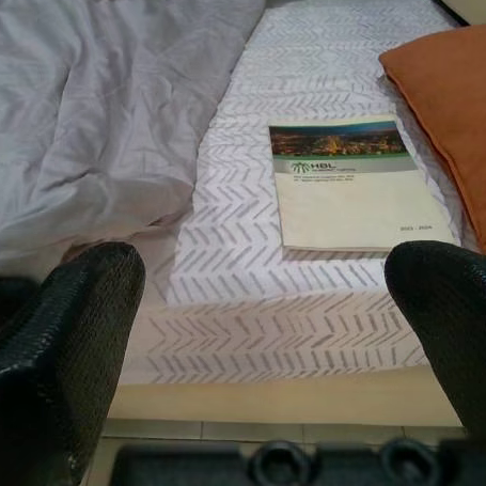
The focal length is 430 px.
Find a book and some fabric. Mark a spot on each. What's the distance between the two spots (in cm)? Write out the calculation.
Book: pixel (350, 184), depth ≈ 57.4 cm
Fabric: pixel (56, 134), depth ≈ 54.7 cm
Gap in the image plane ≈ 38.5 cm
Depth gap = 57.4 − 54.7 = 2.7 cm
Distance = √(gap in the image plane² + depth gap²) = √(38.5² + 2.7²) = 38.6 cm
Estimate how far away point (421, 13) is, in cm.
100.9
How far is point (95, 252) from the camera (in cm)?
9.0
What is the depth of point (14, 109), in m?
0.681
